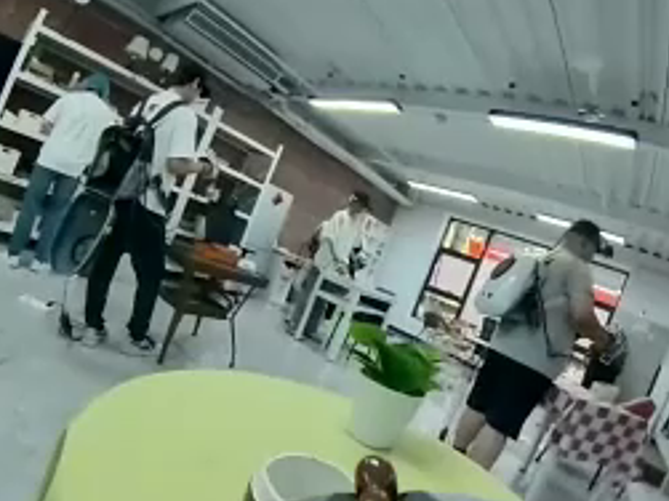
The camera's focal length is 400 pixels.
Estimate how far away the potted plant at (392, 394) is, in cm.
57.3
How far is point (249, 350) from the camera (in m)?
2.953
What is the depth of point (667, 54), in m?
1.795
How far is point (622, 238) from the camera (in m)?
4.280
